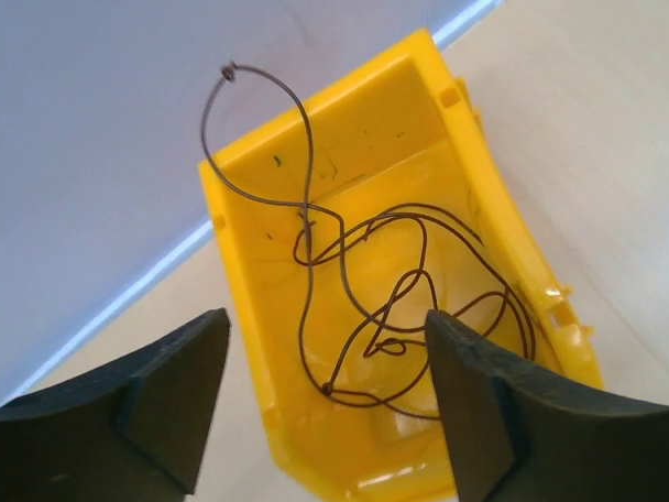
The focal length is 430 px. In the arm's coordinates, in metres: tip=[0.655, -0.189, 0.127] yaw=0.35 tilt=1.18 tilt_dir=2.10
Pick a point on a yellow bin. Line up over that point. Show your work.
Yellow bin: pixel (397, 129)
Where the gripper would land: (398, 339)
Gap right in the image ~ 0.016 m
Gap up in the image ~ 0.096 m
Image right, in the arm's axes = (cos(yaw), sin(yaw)) = (cos(0.35), sin(0.35)) = (0.939, 0.343)
Image up, in the arm's axes = (-sin(yaw), cos(yaw)) = (-0.343, 0.939)
Move = gap right * image right + gap up * image up = 0.016 * (0.939, 0.343) + 0.096 * (-0.343, 0.939) = (-0.018, 0.096) m
New position = tip + move = (0.655, -0.189) + (-0.018, 0.096) = (0.637, -0.093) m
Length of the move = sqrt((-0.018)**2 + 0.096**2) = 0.098 m
Lined up before moving (within 0.02 m)? 0.098 >= 0.02, so no
